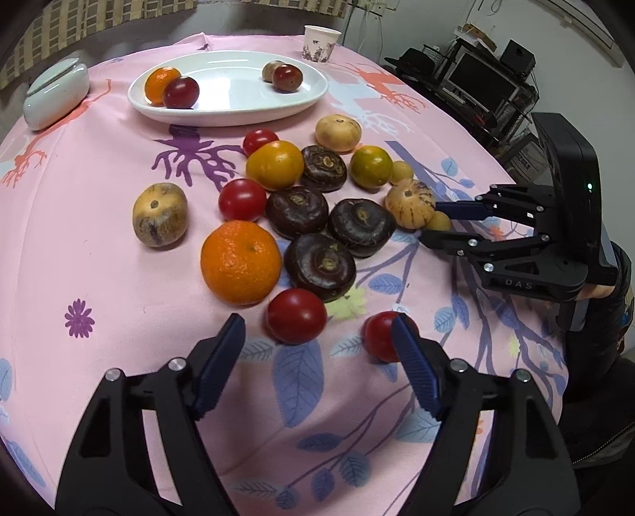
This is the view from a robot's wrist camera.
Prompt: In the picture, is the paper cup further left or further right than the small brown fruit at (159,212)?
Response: Right

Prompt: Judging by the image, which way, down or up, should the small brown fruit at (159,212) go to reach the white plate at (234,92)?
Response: Up

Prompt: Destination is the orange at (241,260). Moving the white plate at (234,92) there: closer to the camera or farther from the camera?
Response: Closer

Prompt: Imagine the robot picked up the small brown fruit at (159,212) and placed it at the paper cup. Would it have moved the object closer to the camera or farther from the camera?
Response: Farther

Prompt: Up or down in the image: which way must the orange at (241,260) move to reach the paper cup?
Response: Up

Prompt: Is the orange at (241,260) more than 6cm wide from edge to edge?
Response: No

